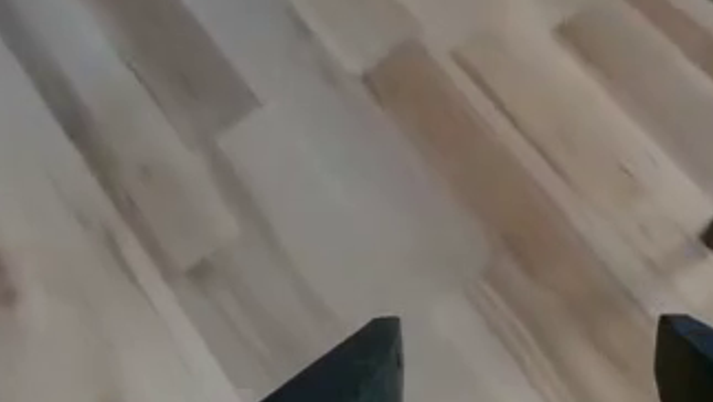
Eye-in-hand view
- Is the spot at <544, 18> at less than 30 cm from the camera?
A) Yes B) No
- B
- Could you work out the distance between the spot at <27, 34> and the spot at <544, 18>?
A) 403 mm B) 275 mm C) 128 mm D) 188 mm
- B
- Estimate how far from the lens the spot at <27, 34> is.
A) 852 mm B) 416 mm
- B
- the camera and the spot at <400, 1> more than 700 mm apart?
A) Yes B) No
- B
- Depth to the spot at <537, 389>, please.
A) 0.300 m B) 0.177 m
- A
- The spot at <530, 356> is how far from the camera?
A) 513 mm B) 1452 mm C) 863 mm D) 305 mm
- D
